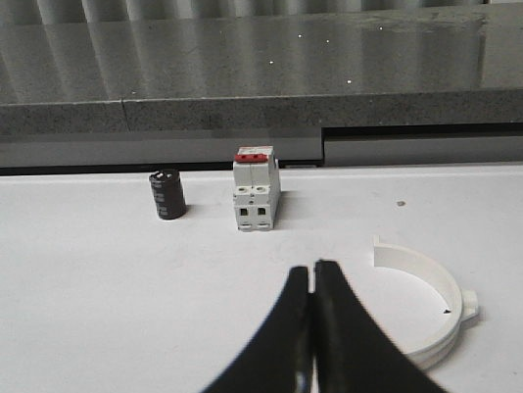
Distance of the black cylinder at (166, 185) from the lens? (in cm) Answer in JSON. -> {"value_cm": 48.8}
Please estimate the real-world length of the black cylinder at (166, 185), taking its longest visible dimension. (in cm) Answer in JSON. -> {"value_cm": 5.2}
